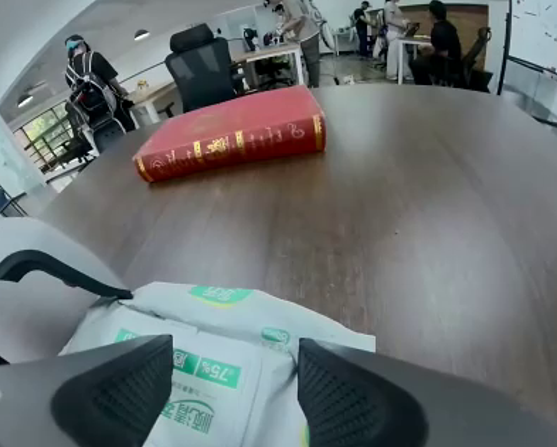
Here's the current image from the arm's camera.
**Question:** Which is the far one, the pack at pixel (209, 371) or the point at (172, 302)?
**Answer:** point at (172, 302)

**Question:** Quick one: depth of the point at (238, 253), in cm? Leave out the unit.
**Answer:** 18.2

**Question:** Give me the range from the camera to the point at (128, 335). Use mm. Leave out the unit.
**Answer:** 100

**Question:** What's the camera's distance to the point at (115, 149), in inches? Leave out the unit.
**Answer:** 20.2

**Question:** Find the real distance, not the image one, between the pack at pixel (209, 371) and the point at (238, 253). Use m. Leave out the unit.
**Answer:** 0.107

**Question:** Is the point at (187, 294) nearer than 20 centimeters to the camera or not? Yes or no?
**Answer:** Yes

